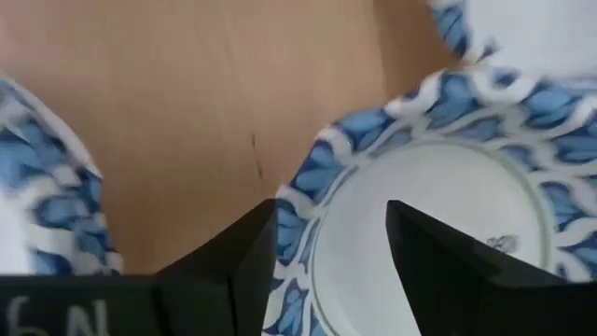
Prompt: depth of the point at x=312, y=206
A. 20 centimeters
B. 12 centimeters
Response: B.

Prompt: How far does the point at x=318, y=273 lie from the point of view of this shot?
A. 8 centimeters
B. 58 centimeters
C. 30 centimeters
D. 16 centimeters
Response: D.

Prompt: Estimate the true distance between the point at x=318, y=273 and the point at x=342, y=100.
A. 16 centimeters
B. 9 centimeters
C. 5 centimeters
D. 29 centimeters
Response: B.

Prompt: Depth to the point at x=50, y=28, please.
A. 25 centimeters
B. 14 centimeters
C. 44 centimeters
D. 76 centimeters
Response: B.

Prompt: Between the point at x=474, y=242 and the point at x=342, y=100, how much farther out is the latter?
A. 8 centimeters
B. 5 centimeters
Response: A.

Prompt: The point at x=47, y=200 is how far from the camera?
A. 9 centimeters
B. 5 centimeters
Response: A.

Prompt: Please tell me the depth of the point at x=535, y=41 as seen from the camera.
A. 15 centimeters
B. 9 centimeters
Response: A.

